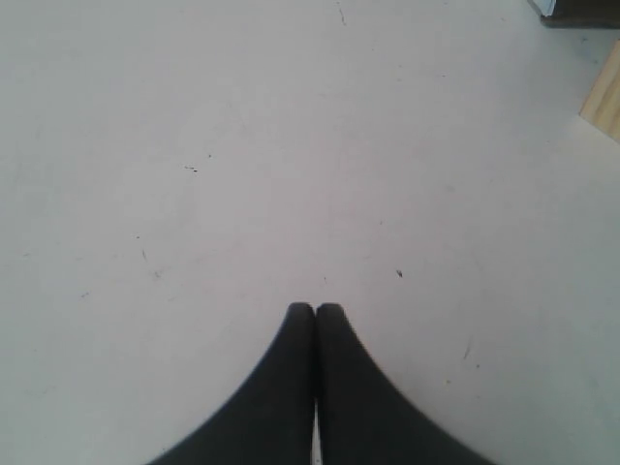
Q1. What depth would a depth sensor at the camera report for pixel (548,279)?
A1. Estimated at 27.9 centimeters.

Q2. What depth would a depth sensor at the camera report for pixel (394,161)?
A2. Estimated at 35.0 centimeters.

Q3. What depth would a depth sensor at the camera report for pixel (23,102)?
A3. Estimated at 38.5 centimeters.

